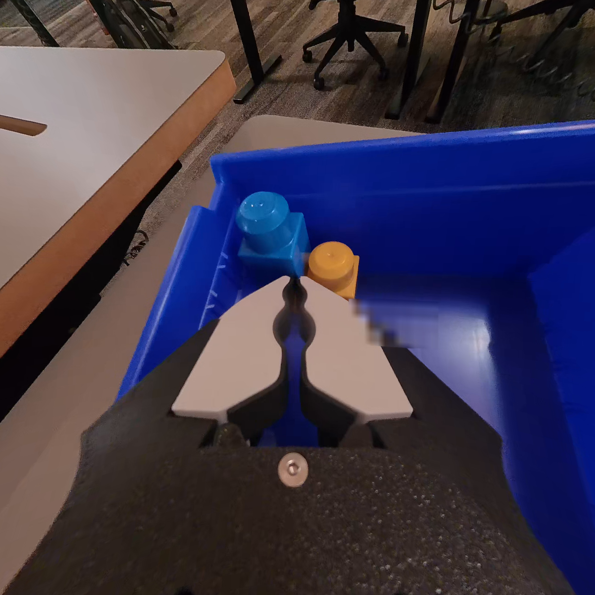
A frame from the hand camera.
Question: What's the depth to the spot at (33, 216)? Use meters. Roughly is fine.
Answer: 0.21 m

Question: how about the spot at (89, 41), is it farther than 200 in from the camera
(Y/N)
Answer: N

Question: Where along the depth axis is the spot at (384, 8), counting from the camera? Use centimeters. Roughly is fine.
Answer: 190 cm

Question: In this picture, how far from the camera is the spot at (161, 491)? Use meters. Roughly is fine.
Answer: 0.05 m

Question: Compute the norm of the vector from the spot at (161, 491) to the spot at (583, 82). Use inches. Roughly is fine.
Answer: 83 in

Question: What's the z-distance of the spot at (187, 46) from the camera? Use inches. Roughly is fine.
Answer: 88 in

